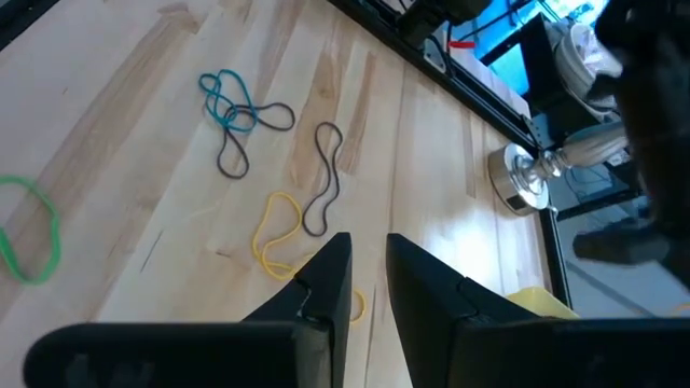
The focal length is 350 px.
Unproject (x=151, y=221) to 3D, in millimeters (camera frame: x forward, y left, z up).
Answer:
(268, 147, -22)

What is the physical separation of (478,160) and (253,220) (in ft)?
1.391

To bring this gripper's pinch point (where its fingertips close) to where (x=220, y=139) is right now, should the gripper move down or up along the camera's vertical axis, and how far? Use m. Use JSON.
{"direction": "up", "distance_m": 0.068}

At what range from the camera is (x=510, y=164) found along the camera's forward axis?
590 millimetres

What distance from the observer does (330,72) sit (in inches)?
18.16

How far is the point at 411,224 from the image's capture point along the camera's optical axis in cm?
43.7

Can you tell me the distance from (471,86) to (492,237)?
297 millimetres

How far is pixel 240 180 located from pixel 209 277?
9.3 cm

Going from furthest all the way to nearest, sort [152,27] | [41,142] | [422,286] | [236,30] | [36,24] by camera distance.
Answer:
1. [236,30]
2. [152,27]
3. [36,24]
4. [41,142]
5. [422,286]

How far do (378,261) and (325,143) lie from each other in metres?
0.146

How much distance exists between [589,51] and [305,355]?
148.3 centimetres

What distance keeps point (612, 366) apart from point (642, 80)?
325mm

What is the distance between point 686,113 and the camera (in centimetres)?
25.4

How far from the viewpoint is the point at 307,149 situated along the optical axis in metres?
0.387

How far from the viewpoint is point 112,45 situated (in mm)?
303

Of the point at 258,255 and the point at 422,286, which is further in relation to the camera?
the point at 258,255

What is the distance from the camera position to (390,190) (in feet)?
1.438

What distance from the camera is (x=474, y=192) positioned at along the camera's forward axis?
550 millimetres

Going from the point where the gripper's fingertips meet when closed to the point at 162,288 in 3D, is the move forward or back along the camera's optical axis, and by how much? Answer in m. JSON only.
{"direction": "forward", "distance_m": 0.145}

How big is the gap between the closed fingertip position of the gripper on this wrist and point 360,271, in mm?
262

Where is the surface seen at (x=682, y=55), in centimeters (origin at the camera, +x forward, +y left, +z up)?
(26.3, -25.7, 10.3)

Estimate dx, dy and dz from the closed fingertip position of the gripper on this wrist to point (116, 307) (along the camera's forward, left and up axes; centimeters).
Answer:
(12.5, 16.3, -5.9)

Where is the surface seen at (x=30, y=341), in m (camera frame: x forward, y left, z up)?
(0.205, 0.184, -0.088)

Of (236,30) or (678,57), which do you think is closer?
(678,57)

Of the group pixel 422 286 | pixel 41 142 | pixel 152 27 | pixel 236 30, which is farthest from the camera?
pixel 236 30

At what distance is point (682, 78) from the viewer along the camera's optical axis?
0.841ft

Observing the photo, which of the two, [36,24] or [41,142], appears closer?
[41,142]
